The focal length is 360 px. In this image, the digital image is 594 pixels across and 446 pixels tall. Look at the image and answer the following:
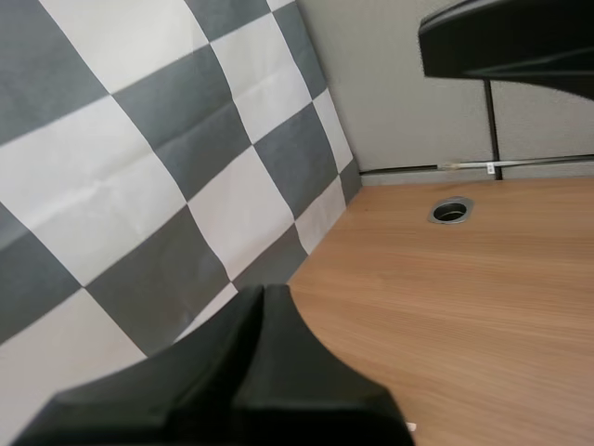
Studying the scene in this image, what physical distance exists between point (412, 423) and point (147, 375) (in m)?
0.386

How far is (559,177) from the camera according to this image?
1.988ft

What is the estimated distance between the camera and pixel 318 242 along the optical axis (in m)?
0.713

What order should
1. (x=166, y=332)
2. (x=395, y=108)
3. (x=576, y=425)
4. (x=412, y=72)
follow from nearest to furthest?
(x=576, y=425)
(x=166, y=332)
(x=412, y=72)
(x=395, y=108)

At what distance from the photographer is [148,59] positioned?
0.441m

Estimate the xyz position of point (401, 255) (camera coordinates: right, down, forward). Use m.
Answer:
(0.161, 0.056, 0.594)

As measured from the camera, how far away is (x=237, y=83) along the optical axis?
543mm

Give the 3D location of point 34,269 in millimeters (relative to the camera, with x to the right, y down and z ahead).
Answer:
(-268, 48, 356)

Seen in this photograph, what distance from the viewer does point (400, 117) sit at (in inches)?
27.31

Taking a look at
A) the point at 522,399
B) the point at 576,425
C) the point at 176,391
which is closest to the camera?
the point at 176,391

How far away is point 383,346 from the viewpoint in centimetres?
46.3

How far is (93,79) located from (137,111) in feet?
0.178

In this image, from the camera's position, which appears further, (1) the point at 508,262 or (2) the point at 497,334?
(1) the point at 508,262

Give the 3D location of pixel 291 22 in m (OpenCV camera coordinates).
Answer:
(-0.020, -0.344, 0.620)

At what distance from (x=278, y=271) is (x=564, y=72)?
1.791 feet

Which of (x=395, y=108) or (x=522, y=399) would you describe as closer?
(x=522, y=399)

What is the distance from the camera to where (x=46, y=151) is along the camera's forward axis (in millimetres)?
363

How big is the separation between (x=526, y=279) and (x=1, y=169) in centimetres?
59.9

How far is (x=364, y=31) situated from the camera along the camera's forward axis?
62.8cm

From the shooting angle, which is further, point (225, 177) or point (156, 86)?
point (225, 177)

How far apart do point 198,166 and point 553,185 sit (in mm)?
568

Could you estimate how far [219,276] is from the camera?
539mm

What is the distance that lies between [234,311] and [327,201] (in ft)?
2.063
